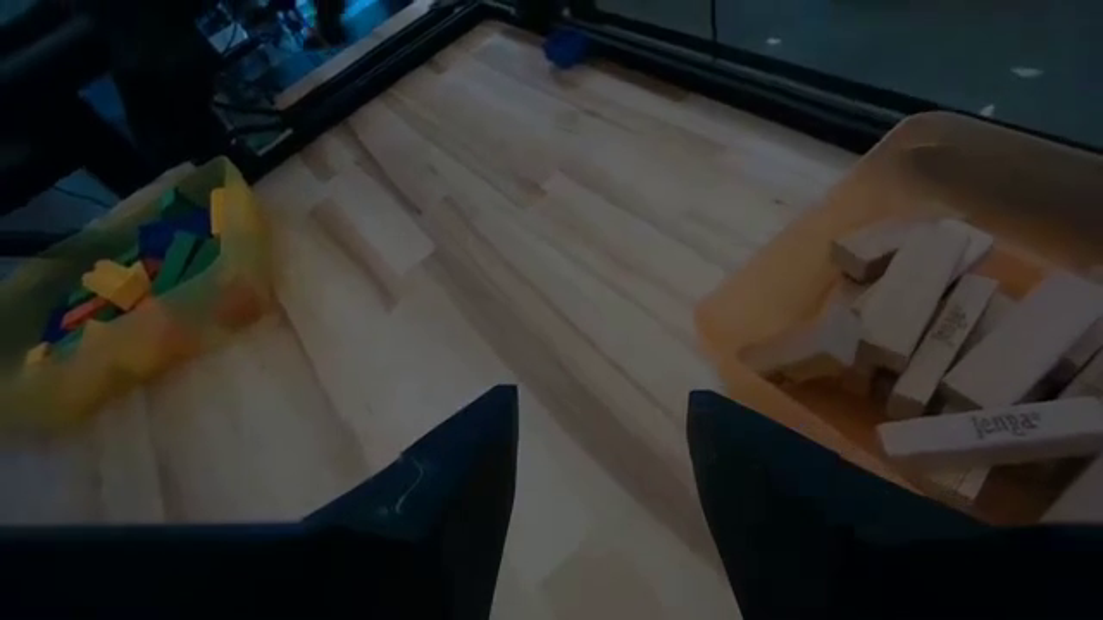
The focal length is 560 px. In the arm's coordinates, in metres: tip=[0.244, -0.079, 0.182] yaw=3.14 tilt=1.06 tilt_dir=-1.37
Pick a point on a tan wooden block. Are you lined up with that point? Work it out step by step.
Tan wooden block: at (1036, 431)
Where the gripper would land if it went straight down: (725, 600)
Gap right in the image ≈ 0.126 m
Gap up in the image ≈ 0.039 m
Image right, in the arm's axes = (cos(yaw), sin(yaw)) = (cos(3.14), sin(3.14)) = (-1.000, 0.002)
Image up, in the arm's axes = (-sin(yaw), cos(yaw)) = (-0.002, -1.000)
Move = gap right × image right + gap up × image up = 0.126 × (-1.000, 0.002) + 0.039 × (-0.002, -1.000) = (-0.126, -0.039) m
New position = tip + move = (0.244, -0.079) + (-0.126, -0.039) = (0.118, -0.118) m
Length of the move = √((-0.126)² + (-0.039)²) = 0.132 m
Lined up (within 0.02 m)? 0.132 ≥ 0.02, so no
